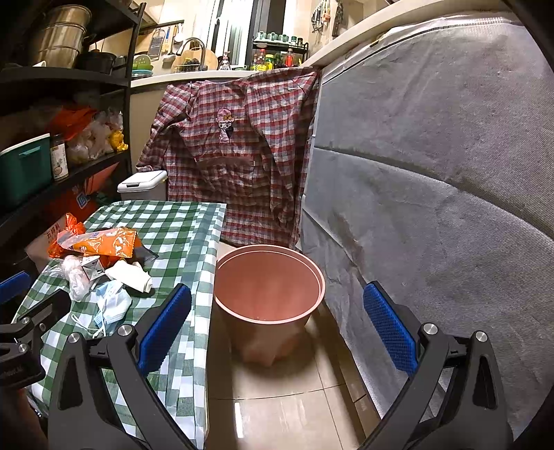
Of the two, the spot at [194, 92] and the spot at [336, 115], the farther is the spot at [194, 92].
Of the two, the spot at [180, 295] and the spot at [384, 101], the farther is the spot at [384, 101].
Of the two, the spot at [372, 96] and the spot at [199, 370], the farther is the spot at [372, 96].
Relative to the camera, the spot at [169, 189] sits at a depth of 0.934 m.
